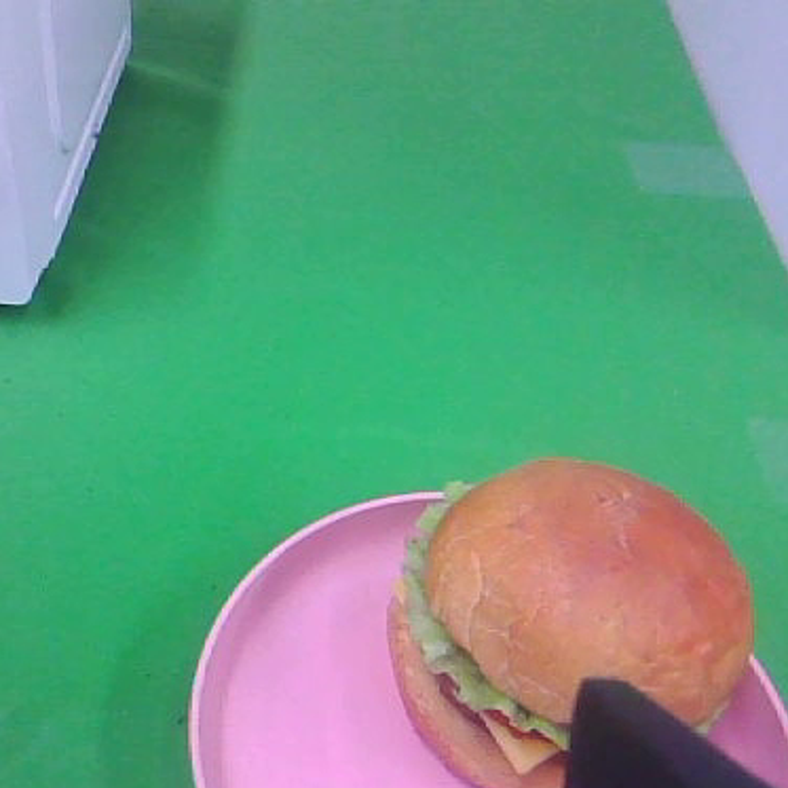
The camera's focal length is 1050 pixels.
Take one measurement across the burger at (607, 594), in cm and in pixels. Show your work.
Physical size ~ 11.9 cm
Opposite edges: (402, 694), (723, 538)
Size in the image = sqrt((723 - 402)**2 + (694 - 538)**2) = 357 px
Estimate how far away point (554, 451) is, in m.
0.49
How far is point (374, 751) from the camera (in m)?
0.38
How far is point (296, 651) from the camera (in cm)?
40.6
